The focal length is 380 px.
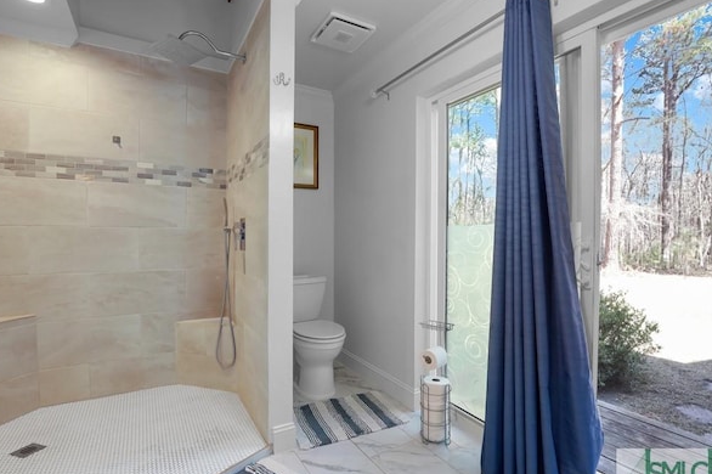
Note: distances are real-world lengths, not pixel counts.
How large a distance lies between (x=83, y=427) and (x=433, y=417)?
1.91 meters

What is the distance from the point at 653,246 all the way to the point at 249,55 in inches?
87.7

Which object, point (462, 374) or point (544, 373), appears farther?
point (462, 374)

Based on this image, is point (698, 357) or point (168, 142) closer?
point (698, 357)

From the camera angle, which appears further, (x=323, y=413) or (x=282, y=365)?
(x=323, y=413)

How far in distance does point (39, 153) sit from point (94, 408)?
1565 mm

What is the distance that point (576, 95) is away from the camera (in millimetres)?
1669

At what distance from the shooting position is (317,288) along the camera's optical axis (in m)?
2.94

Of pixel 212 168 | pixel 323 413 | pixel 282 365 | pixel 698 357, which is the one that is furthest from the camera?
pixel 212 168

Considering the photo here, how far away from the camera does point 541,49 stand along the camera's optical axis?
157cm

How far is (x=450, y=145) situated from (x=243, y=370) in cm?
188

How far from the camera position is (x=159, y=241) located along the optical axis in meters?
2.62

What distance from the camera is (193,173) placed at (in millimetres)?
2729

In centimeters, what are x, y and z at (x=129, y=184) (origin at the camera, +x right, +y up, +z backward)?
(-150, 35, -252)

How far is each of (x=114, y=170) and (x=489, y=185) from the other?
2.33 m

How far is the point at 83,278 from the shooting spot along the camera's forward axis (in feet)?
7.88

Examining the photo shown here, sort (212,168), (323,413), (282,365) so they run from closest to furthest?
(282,365) < (323,413) < (212,168)

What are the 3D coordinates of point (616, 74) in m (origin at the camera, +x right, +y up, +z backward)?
(1.07, 0.66, -1.59)

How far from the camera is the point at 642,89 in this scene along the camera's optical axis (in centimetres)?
153

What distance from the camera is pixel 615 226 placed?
158 centimetres

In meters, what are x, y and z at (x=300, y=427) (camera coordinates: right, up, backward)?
(-0.32, -1.08, -2.16)

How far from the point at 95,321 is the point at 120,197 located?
81 centimetres

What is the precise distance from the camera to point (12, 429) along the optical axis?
2020mm
